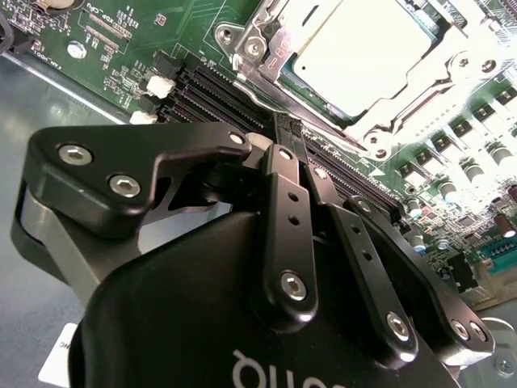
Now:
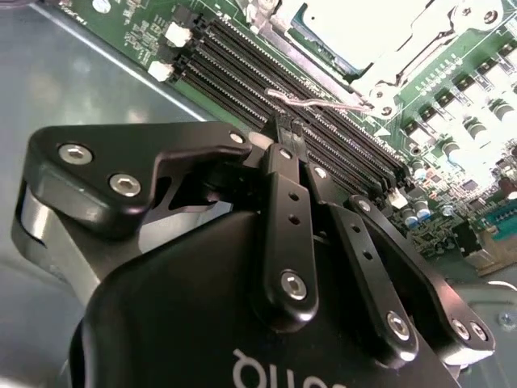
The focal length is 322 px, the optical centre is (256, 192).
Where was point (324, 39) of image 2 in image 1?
[314, 87]
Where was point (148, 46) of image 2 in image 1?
[129, 90]
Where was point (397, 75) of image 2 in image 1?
[392, 121]
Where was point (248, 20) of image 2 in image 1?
[234, 68]
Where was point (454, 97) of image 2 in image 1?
[451, 142]
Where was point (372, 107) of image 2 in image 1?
[367, 150]
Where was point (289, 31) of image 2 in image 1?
[279, 78]
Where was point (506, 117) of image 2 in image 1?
[503, 162]
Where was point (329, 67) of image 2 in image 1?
[321, 113]
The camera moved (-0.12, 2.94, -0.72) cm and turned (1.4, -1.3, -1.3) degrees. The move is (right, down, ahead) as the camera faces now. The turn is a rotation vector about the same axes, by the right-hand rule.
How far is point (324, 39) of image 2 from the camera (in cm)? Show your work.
In image 1: (314, 87)
Lens distortion: small
Without the rotation = (314, 87) rotated by (-1.4, 1.3, 1.3) degrees = (323, 97)
Parallax in y = 97 − 39 = 58 px
Pixels from centre = 97 − 192 = -95 px
Depth = (focal length × move down − pixels from centre × move ahead) / parallax = (322 × 2.94 − (-95) × (-0.72)) / 58 = (946.68 − 68.4) / 58 = 878.28 / 58 = 15.1 cm
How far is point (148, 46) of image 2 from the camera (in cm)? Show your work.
In image 1: (129, 90)
Lens distortion: small
Without the rotation = (129, 90) rotated by (-1.4, 1.3, 1.3) degrees = (140, 97)
Parallax in y = 97 − 46 = 51 px
Pixels from centre = 97 − 192 = -95 px
Depth = (focal length × move down − pixels from centre × move ahead) / parallax = (322 × 2.94 − (-95) × (-0.72)) / 51 = (946.68 − 68.4) / 51 = 878.28 / 51 = 17.2 cm
